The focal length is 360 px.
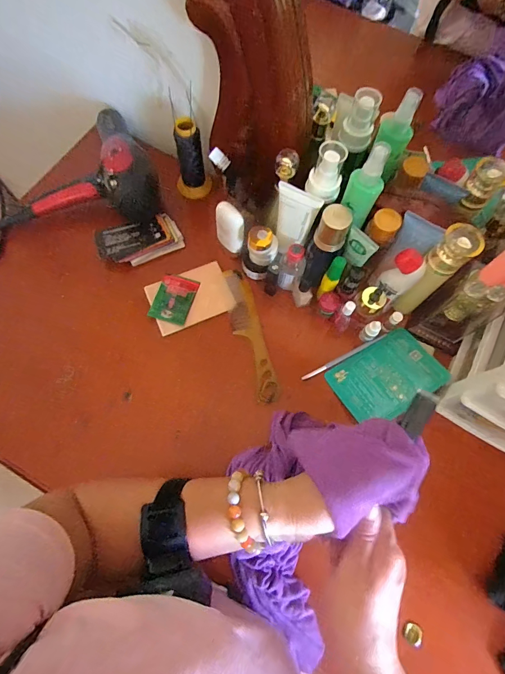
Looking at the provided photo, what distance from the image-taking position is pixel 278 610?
0.415 meters

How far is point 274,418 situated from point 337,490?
22.4 centimetres

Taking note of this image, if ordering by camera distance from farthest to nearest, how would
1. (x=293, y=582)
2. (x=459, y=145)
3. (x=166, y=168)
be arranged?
(x=459, y=145), (x=166, y=168), (x=293, y=582)

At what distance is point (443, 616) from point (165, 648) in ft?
1.393

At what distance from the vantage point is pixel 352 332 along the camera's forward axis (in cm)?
53.7

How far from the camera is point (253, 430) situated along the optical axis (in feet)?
1.600

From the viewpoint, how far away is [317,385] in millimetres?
517

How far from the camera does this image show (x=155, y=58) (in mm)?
492

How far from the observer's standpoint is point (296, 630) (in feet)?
1.355

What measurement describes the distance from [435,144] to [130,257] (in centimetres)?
61.3

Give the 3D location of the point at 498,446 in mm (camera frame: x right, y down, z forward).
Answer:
(335, 149, 484)

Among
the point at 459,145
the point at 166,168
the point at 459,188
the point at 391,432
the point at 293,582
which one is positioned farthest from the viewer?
the point at 459,145

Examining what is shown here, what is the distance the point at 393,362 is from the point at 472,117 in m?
0.510

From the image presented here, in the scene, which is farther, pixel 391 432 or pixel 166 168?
pixel 166 168

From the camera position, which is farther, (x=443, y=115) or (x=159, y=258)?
(x=443, y=115)

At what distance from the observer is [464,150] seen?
0.664 meters

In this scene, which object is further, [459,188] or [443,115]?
[443,115]

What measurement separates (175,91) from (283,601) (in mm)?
691

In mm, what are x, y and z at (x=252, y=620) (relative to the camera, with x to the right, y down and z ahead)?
(0, 239, 301)

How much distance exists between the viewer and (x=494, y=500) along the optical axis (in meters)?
0.481

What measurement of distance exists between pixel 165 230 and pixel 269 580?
1.643ft

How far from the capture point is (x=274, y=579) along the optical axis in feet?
1.341

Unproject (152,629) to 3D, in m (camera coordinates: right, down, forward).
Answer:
(-0.055, 0.163, 0.198)
